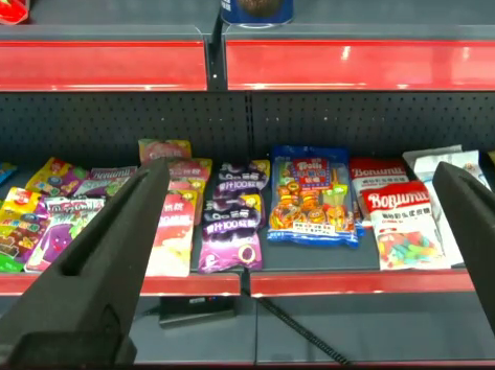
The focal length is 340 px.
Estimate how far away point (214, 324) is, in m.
0.886
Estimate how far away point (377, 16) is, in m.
0.307
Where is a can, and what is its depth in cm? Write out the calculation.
Pixel: (259, 9)
Edges: (221, 9), (292, 9)
Apparent span = 292 - 221 = 71 px
Actual span ≈ 6.0 cm
Depth = focal length × actual span / apparent span = 340 × 6.0 / 71 = 28.7 cm
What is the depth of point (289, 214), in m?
0.621
